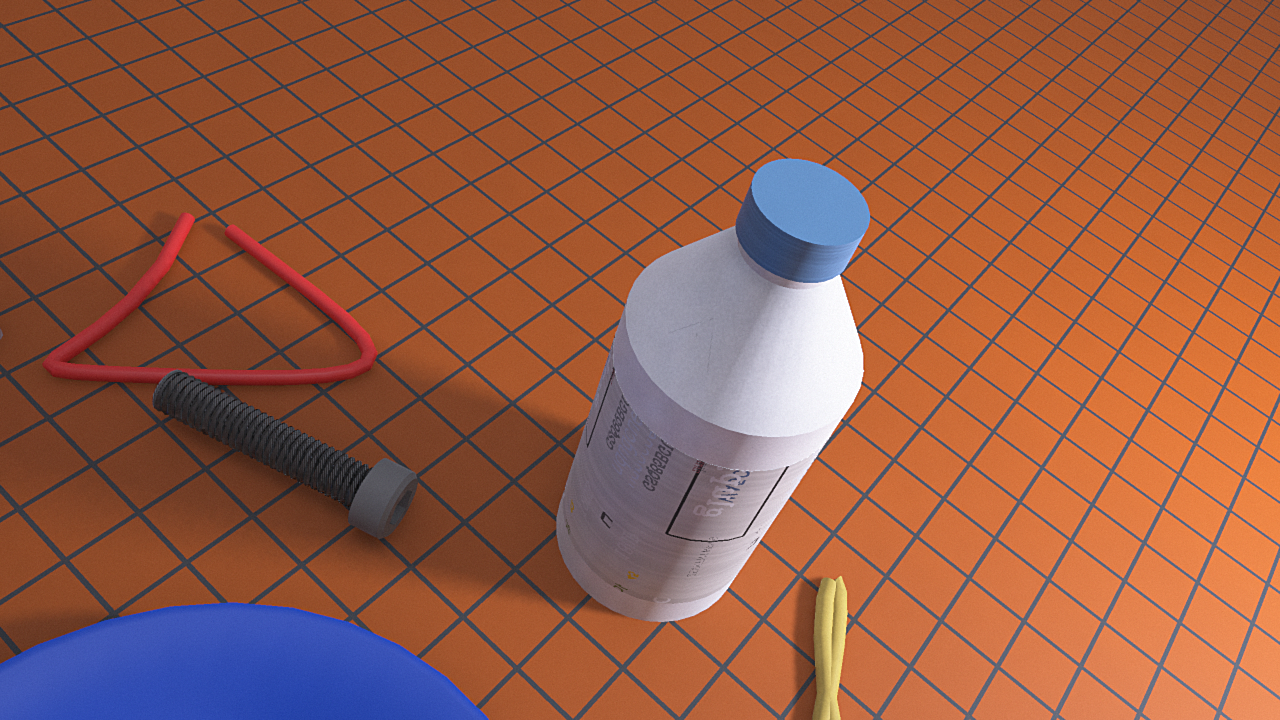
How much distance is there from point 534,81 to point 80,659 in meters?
0.346

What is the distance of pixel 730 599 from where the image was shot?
0.355 metres

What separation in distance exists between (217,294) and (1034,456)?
346 mm

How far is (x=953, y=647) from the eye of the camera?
364mm

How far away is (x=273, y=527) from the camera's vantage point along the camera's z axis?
333 mm

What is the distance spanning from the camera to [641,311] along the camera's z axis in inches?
10.49

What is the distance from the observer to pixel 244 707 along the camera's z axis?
0.286 m

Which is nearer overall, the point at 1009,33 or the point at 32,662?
the point at 32,662

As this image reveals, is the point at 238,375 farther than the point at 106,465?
Yes

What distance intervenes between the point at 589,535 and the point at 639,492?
42 mm

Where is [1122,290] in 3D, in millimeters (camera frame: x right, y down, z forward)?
(253, -36, 520)

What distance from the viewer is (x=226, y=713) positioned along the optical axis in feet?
0.935

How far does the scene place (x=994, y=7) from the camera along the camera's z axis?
68.5 centimetres

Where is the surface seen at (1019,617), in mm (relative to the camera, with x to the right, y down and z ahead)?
(145, 98, 379)

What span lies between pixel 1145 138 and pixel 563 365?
434mm

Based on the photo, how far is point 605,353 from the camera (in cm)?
41.3

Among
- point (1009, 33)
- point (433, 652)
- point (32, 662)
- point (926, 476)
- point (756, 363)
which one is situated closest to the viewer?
point (756, 363)
